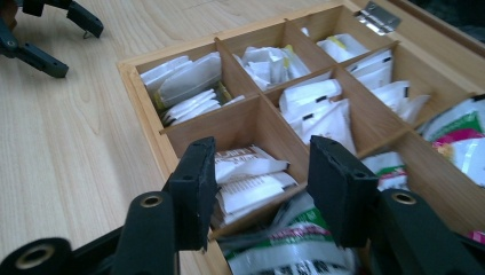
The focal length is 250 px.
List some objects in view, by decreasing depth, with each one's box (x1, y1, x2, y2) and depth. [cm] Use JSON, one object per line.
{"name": "white paper packet", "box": [317, 33, 368, 63], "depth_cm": 24.5}
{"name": "white paper packet", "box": [280, 45, 310, 82], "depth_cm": 21.9}
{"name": "white paper packet", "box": [371, 81, 410, 113], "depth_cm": 21.7}
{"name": "white paper packet", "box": [248, 62, 272, 84], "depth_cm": 20.4}
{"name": "white paper packet", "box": [159, 52, 222, 108], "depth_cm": 20.1}
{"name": "white paper packet", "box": [398, 95, 431, 125], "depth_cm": 20.1}
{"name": "wooden compartment box", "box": [119, 0, 485, 274], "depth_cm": 19.7}
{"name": "white paper packet", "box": [300, 99, 356, 155], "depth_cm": 18.3}
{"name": "white paper packet", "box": [279, 79, 342, 115], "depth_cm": 17.9}
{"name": "white paper packet", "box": [215, 146, 289, 184], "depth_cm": 16.2}
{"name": "white paper packet", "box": [361, 151, 408, 191], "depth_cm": 15.9}
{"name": "white paper packet", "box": [218, 172, 296, 213], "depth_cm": 15.4}
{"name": "green and white packet", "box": [218, 192, 358, 275], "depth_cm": 12.7}

